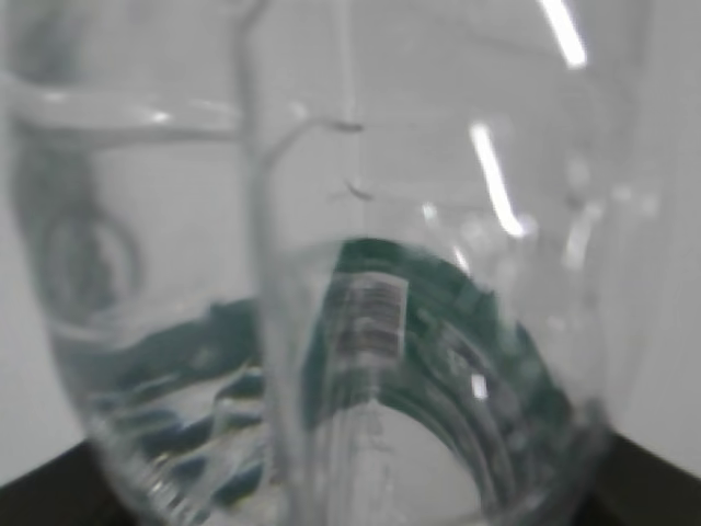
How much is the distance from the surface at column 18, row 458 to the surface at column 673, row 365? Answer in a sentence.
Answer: It comes to 12.2 inches.
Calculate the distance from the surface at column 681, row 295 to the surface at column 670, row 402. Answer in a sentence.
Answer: They're about 1.9 inches apart.
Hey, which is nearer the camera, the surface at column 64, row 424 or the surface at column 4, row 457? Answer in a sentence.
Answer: That would be the surface at column 4, row 457.
